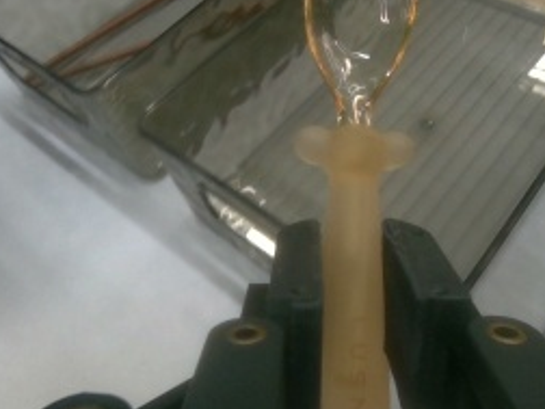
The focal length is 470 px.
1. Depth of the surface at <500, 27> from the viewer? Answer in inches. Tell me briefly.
Estimated at 12 inches.
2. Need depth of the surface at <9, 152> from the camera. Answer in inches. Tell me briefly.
Somewhere near 13 inches.
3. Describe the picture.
A dark gripper holds a pale-handled utensil with a clear, spoon-like end above transparent grey trays on a white surface.
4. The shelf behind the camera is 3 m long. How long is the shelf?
3 m long.
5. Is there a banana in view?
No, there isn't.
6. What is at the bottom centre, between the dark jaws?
It is a pale, yellowish handle with a clear, rounded end.
